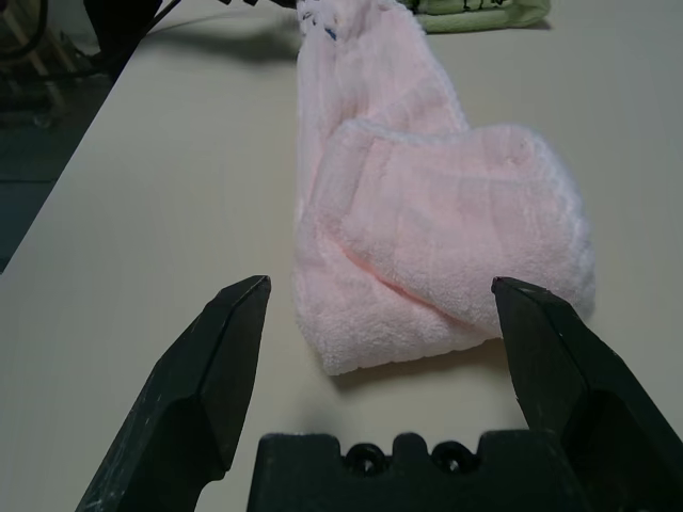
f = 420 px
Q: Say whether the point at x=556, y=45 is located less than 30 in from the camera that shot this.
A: yes
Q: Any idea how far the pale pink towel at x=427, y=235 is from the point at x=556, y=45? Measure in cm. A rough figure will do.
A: 37
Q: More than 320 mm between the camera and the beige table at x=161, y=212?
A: no
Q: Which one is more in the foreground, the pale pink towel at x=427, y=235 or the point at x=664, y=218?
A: pale pink towel at x=427, y=235
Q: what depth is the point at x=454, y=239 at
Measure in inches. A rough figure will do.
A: 6
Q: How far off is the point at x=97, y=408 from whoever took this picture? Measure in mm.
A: 153
